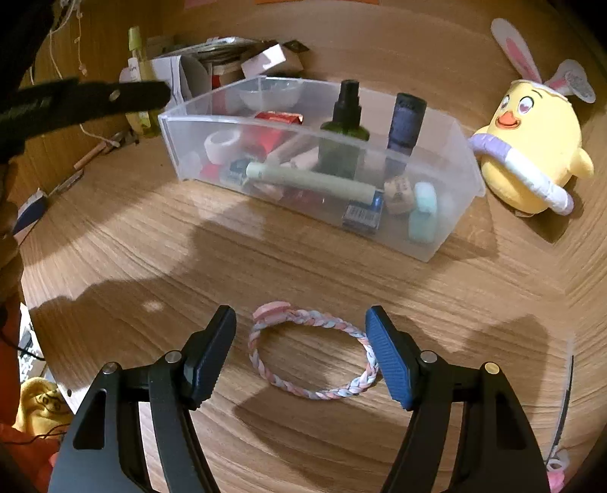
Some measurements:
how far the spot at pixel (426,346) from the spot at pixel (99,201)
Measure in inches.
~14.4 inches
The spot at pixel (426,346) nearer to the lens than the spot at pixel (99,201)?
Yes.
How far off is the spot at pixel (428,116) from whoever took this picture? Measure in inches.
Depth: 7.8 inches.
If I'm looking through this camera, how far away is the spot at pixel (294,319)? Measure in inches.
5.0 inches, roughly.
